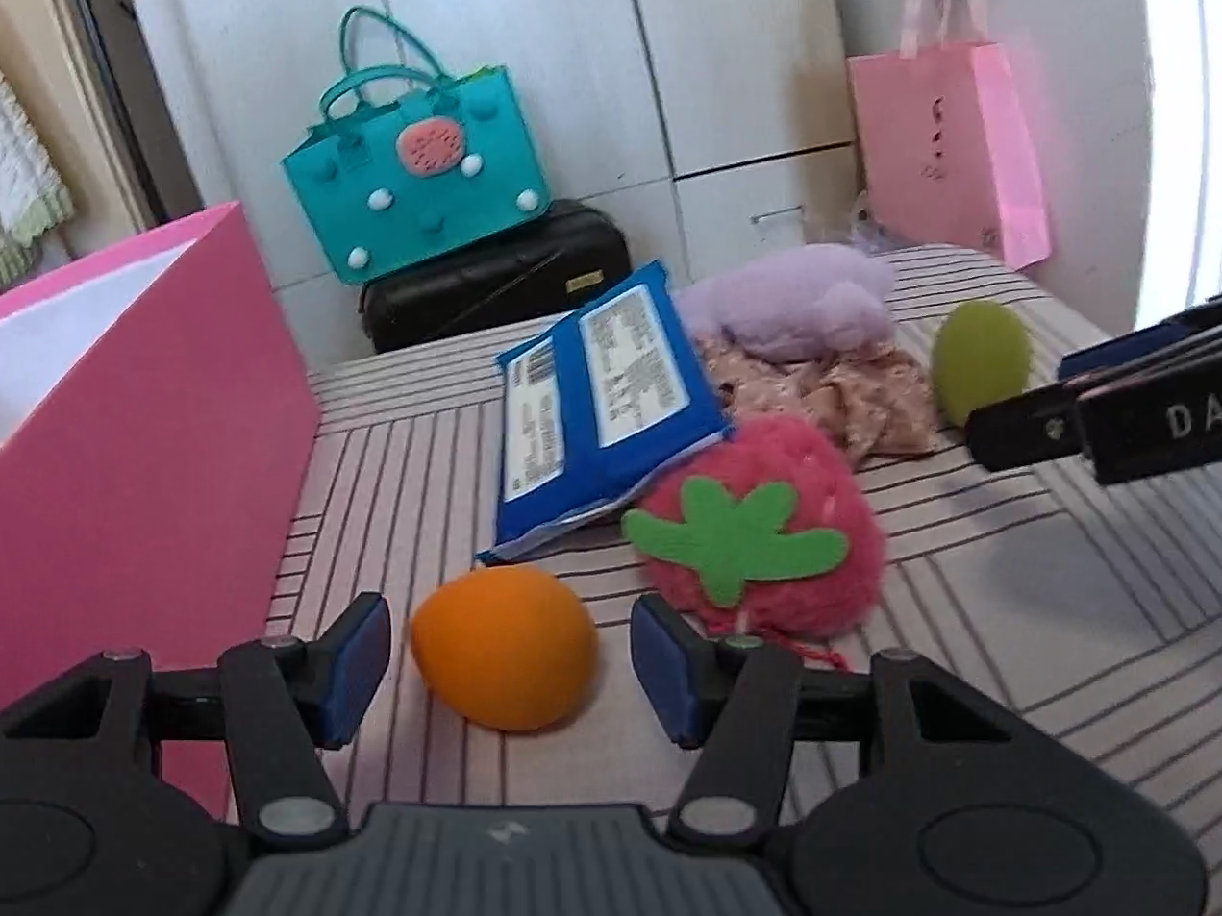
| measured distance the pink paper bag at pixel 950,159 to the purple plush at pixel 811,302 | 700 millimeters |
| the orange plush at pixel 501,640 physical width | 42 millimeters |
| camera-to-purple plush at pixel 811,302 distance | 222 millimeters |
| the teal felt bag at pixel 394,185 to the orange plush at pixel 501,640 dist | 778 millimeters |
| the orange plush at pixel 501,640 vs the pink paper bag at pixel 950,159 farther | The pink paper bag |
